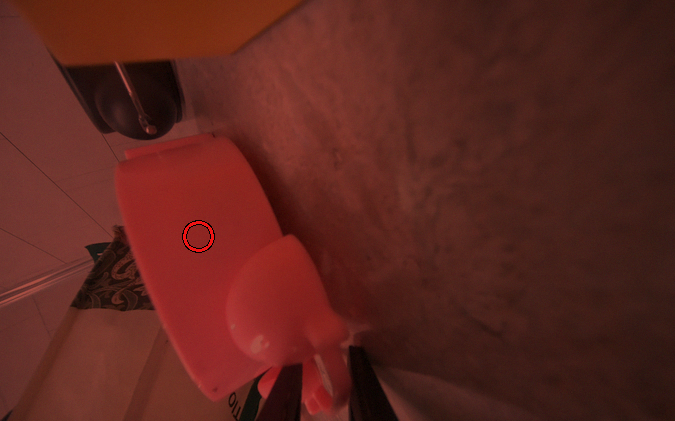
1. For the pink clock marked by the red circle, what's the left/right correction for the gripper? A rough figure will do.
I need to move sideways to line up with the pink clock marked by the red circle, and the move is 0.04 metres to the left.
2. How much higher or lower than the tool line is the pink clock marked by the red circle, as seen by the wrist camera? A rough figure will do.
In the gripper frame, the vertical correction needed to align with the pink clock marked by the red circle is 0.05 metres up.
